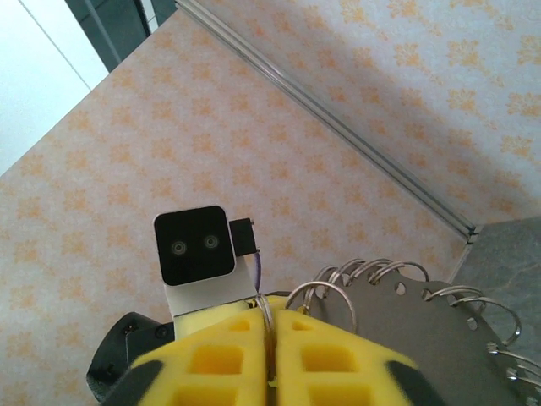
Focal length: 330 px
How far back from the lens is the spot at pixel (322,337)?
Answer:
The spot at pixel (322,337) sits about 7 centimetres away.
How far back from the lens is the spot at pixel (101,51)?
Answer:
The spot at pixel (101,51) sits about 256 centimetres away.
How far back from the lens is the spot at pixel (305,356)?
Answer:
The spot at pixel (305,356) sits about 7 centimetres away.
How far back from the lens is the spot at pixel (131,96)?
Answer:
The spot at pixel (131,96) sits about 79 centimetres away.
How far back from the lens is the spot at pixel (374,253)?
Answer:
The spot at pixel (374,253) sits about 82 centimetres away.
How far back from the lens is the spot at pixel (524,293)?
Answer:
The spot at pixel (524,293) sits about 56 centimetres away.
